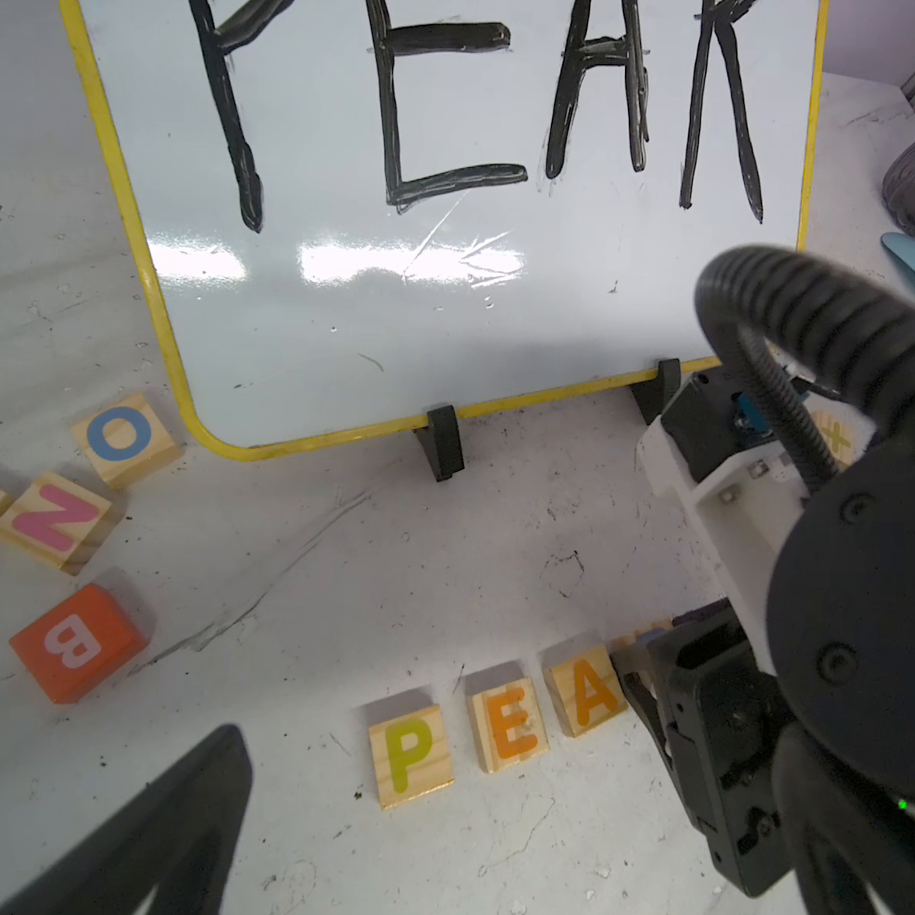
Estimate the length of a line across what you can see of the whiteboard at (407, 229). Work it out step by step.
Actual size: about 34.5 cm
Endpoints: (129, 229), (801, 229)
Size in the image = 801 - 129 = 672 px
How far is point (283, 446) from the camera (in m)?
0.237
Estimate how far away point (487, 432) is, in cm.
29.5
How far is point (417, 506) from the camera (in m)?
0.268
